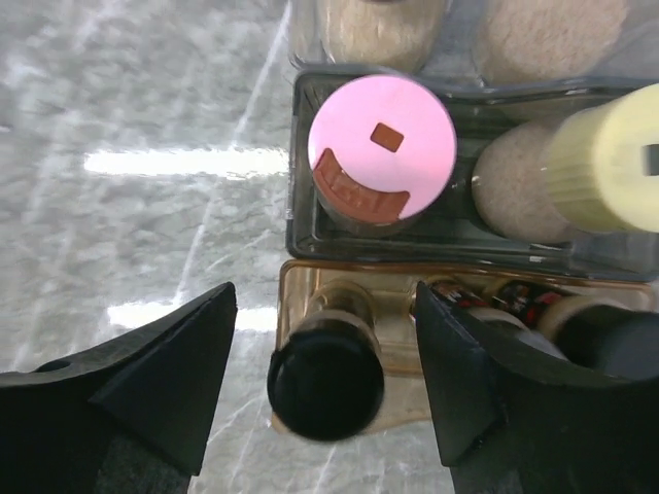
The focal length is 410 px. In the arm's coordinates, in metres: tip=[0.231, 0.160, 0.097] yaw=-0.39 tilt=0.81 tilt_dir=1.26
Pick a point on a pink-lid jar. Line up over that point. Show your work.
Pink-lid jar: pixel (381, 148)
Going straight down, the gripper lands at: (342, 266)
Offset right in the picture ~ 0.021 m
Offset up in the picture ~ 0.050 m
Picture right, in the arm's axes = (cos(yaw), sin(yaw)) = (cos(-0.39), sin(-0.39)) = (0.925, -0.380)
Picture up, in the arm's axes = (-sin(yaw), cos(yaw)) = (0.380, 0.925)
Move = offset right * picture right + offset up * picture up = 0.021 * (0.925, -0.380) + 0.050 * (0.380, 0.925) = (0.038, 0.038) m
Target = tip + move = (0.231, 0.160) + (0.038, 0.038) = (0.269, 0.198) m
Length of the move = sqrt(0.038**2 + 0.038**2) = 0.054 m
Lined up before moving (within 0.02 m)? 0.054 >= 0.02, so no
